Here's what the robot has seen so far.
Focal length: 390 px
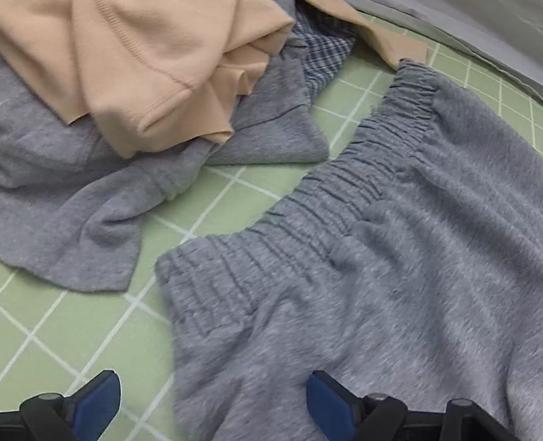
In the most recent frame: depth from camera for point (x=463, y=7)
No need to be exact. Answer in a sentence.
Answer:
In camera coordinates, point (x=463, y=7) has a depth of 34 centimeters.
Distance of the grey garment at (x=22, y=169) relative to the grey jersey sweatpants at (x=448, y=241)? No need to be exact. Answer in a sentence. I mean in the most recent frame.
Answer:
A straight line from the grey jersey sweatpants at (x=448, y=241) to the grey garment at (x=22, y=169) would be 24 centimeters long.
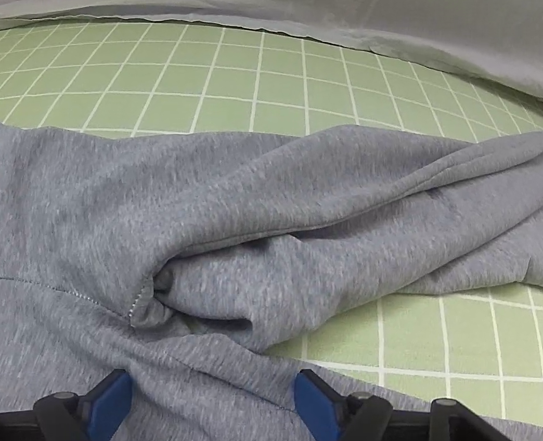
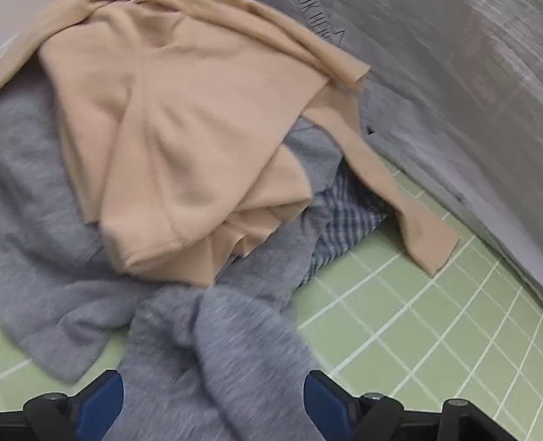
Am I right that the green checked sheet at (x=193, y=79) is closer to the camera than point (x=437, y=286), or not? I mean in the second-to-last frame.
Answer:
Nope
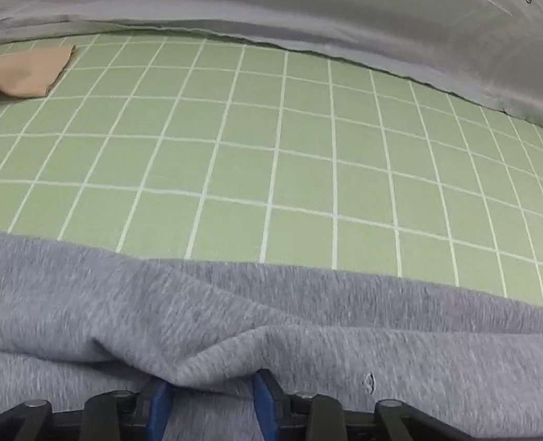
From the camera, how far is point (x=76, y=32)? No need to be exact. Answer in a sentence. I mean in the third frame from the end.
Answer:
Point (x=76, y=32) lies at roughly 35 centimeters from the camera.
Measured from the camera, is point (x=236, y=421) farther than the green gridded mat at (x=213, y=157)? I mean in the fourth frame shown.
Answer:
Nope
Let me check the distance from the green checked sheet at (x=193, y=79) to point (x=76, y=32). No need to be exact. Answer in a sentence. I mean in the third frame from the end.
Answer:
The distance from the green checked sheet at (x=193, y=79) to point (x=76, y=32) is 18 centimeters.
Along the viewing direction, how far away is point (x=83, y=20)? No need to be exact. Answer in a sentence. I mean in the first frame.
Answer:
The distance from the camera to point (x=83, y=20) is 18 centimeters.
